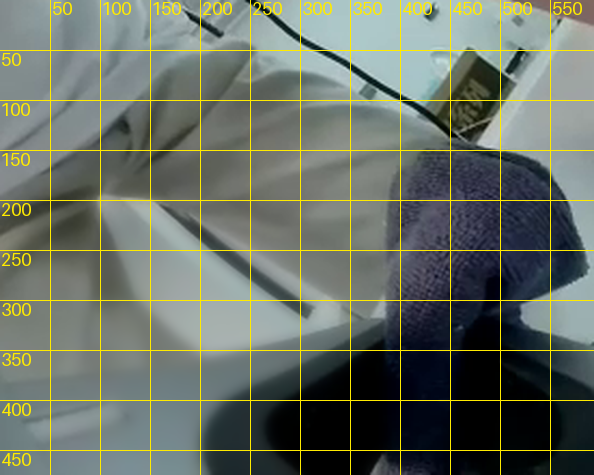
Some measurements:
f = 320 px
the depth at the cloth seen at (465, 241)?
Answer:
roughly 0.074 meters
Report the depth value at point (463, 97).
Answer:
roughly 0.705 meters
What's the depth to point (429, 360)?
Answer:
roughly 0.083 meters
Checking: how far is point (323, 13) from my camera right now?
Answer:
roughly 2.943 meters
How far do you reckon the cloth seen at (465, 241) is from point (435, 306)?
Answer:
roughly 0.018 meters
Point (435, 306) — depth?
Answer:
roughly 0.078 meters
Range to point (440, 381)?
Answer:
roughly 0.084 meters
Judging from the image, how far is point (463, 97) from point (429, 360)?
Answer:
roughly 0.827 meters
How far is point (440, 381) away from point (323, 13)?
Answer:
roughly 3.693 meters
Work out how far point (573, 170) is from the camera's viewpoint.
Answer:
roughly 0.108 meters
